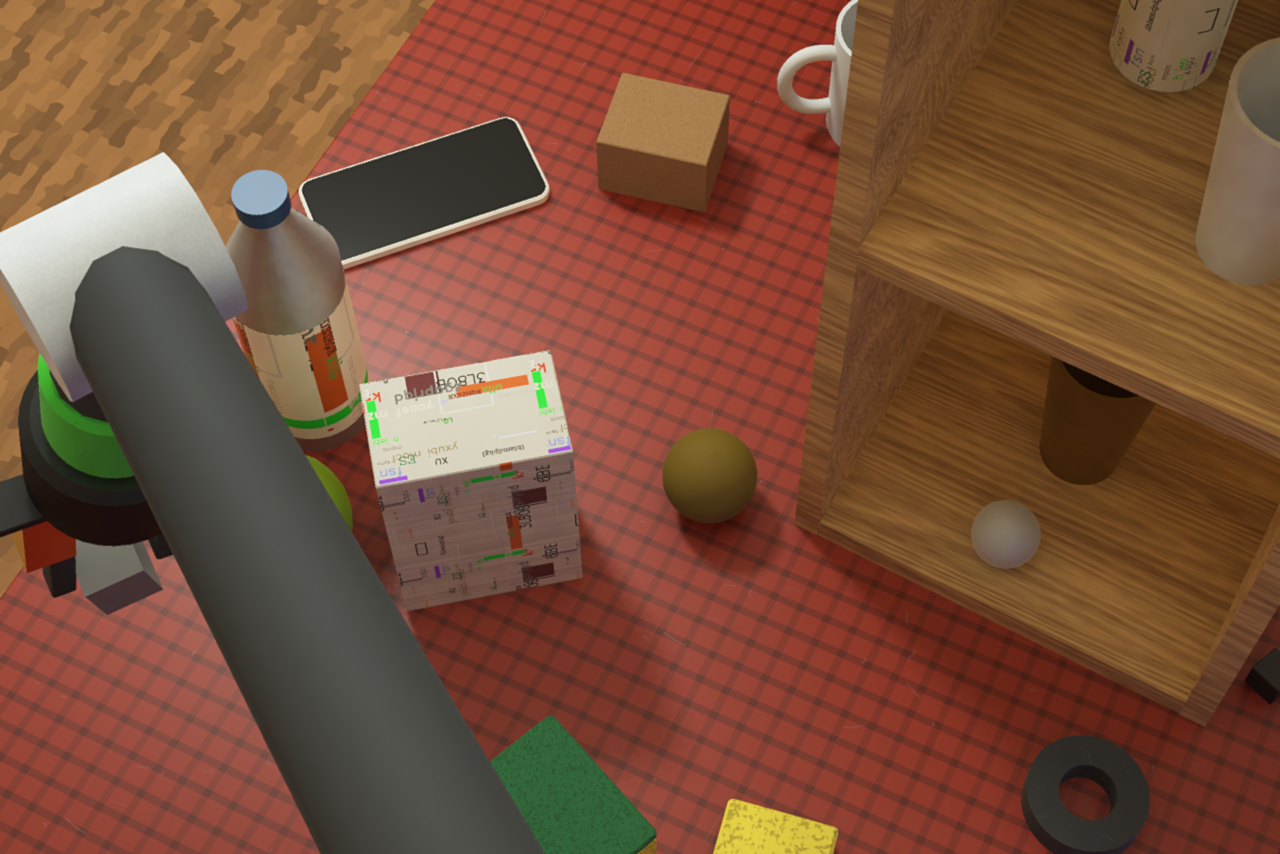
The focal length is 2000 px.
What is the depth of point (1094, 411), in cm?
111.7
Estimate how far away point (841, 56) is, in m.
1.29
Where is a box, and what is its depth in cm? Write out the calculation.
Location: (663, 142)
Opposite edges: (601, 128), (723, 155)
Apparent size = sqrt((723 - 601)^2 + (155 - 128)^2) = 125 px
Physical size: about 8.2 cm
Distance = focal length * physical size / apparent size = 2000 * 8.2 / 125 = 131.2 cm
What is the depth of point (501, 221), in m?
1.33
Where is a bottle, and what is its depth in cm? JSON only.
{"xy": [297, 314], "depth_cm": 111.2}
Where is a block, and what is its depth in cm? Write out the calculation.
Location: (115, 574)
Opposite edges: (79, 582), (147, 553)
Apparent size = sqrt((147 - 79)^2 + (582 - 553)^2) = 74 px
Physical size: about 3.3 cm
Distance = focal length * physical size / apparent size = 2000 * 3.3 / 74 = 89.2 cm
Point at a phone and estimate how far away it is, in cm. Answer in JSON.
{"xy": [426, 191], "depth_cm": 133.0}
